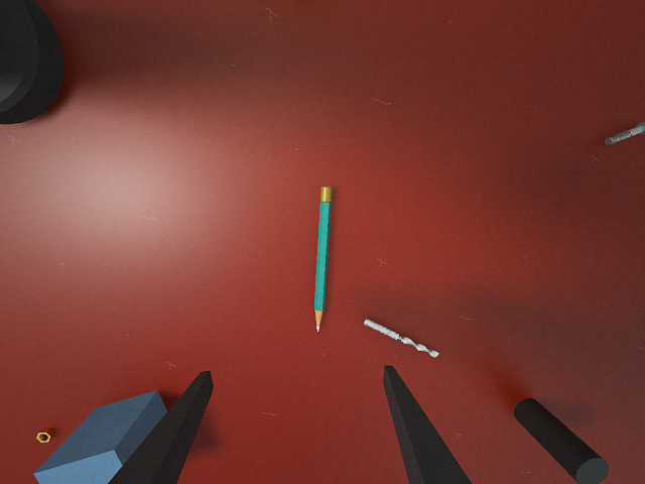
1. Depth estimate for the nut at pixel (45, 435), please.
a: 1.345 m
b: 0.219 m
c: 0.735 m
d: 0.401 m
b
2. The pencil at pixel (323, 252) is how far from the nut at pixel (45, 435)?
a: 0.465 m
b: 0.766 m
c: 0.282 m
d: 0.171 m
c
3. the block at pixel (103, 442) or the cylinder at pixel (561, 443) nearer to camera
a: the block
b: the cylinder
a
